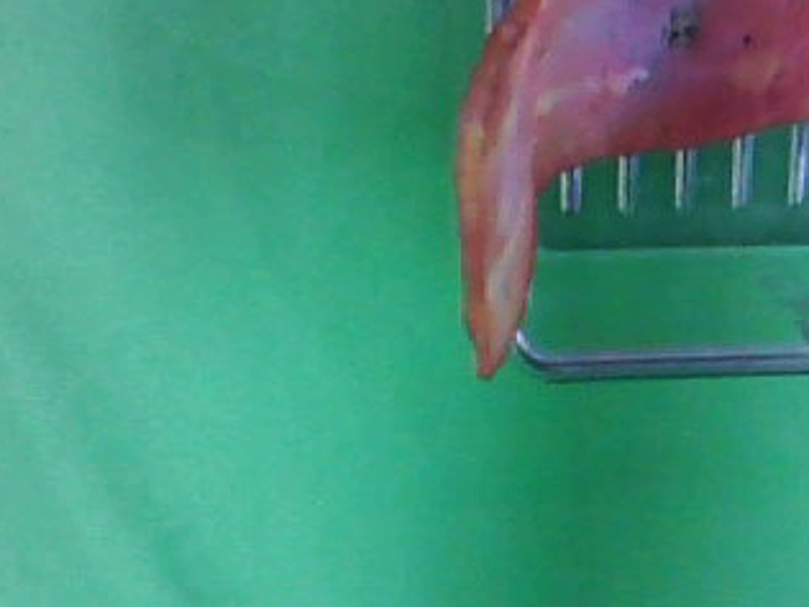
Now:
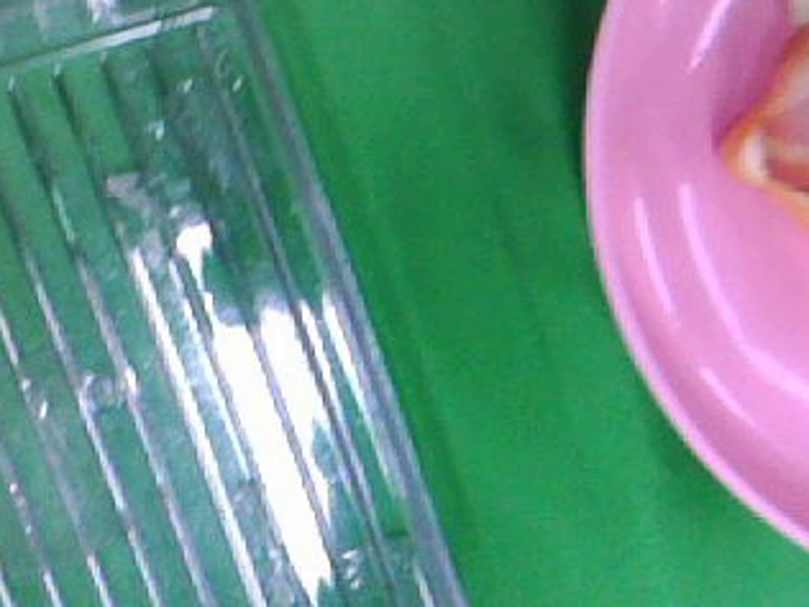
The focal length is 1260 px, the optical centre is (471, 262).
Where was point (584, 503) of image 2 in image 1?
out of view
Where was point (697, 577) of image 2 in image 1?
out of view
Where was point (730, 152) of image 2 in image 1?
out of view
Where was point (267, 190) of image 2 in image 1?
out of view
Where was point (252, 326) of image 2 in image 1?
out of view
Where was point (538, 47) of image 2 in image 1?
out of view
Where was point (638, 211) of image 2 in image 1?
out of view
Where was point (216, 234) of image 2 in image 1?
out of view
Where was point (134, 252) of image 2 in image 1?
out of view
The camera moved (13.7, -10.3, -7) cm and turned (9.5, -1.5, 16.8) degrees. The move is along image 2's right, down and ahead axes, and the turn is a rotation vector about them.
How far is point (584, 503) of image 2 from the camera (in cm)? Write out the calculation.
Same point in image 1: out of view, so can't triangulate
Depth ≈ 31.6 cm
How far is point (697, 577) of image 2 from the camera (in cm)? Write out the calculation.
Same point in image 1: out of view, so can't triangulate
Depth ≈ 32.0 cm
